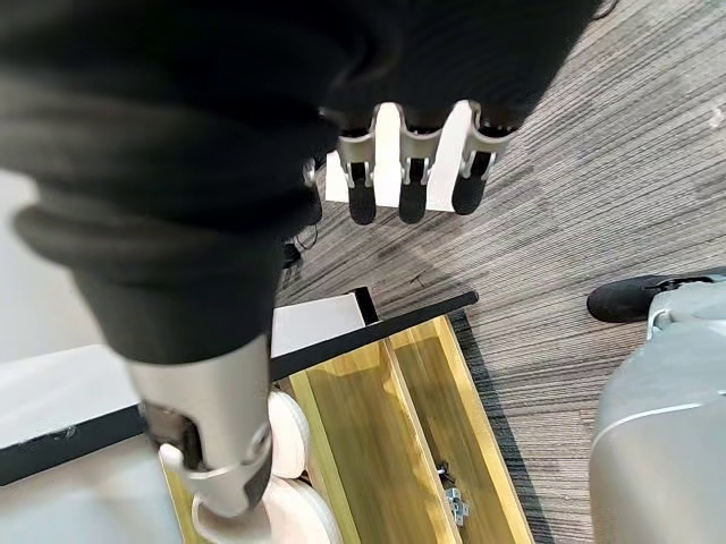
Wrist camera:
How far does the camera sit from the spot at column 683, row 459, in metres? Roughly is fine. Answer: 0.11 metres
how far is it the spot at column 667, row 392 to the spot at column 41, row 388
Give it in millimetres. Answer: 574 millimetres
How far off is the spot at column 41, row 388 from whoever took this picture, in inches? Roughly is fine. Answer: 16 inches
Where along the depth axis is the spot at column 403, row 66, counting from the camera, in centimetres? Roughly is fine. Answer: 6 centimetres
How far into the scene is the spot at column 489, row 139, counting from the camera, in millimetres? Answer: 146 millimetres
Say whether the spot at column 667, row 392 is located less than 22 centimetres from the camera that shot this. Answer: yes
